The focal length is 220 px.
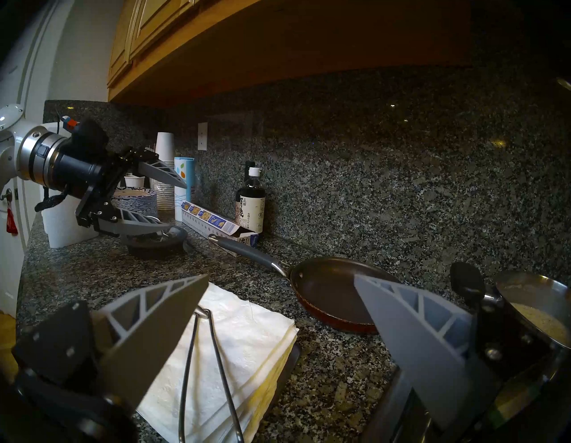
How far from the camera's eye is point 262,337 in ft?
0.731

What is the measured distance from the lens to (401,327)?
0.241ft

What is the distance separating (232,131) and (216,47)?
340 mm

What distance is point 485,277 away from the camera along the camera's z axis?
0.342 metres

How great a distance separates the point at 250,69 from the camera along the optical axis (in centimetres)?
52.6

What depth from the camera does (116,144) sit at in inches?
38.20

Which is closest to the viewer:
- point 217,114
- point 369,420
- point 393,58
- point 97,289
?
point 369,420

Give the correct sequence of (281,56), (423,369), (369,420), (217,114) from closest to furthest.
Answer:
(423,369), (369,420), (281,56), (217,114)

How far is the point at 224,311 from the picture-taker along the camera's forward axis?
0.863ft

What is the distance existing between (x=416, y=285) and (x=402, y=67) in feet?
1.485

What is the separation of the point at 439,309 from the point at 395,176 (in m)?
0.425

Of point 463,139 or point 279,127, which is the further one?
point 279,127

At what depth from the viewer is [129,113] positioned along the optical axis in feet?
3.201

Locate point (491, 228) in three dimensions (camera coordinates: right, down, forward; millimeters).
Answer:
(378, 17, 331)

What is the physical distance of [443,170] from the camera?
1.225 feet

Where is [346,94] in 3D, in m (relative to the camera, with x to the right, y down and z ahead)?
(0.149, -0.289, 0.473)

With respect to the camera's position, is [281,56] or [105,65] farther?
[105,65]

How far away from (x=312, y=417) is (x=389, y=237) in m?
0.375

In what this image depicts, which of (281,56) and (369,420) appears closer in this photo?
(369,420)

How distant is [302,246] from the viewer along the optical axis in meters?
0.616

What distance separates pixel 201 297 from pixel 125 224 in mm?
212

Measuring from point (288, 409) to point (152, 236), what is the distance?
0.483 metres

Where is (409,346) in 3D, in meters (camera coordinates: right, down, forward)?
(0.045, 0.044, 0.068)
